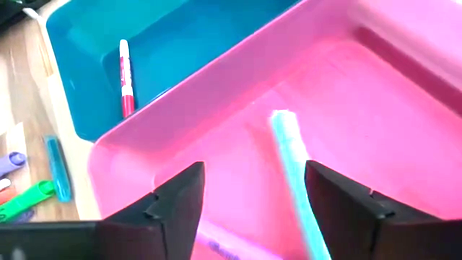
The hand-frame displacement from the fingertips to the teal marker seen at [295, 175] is 0.036 meters right, 0.042 meters down and 0.062 meters forward.
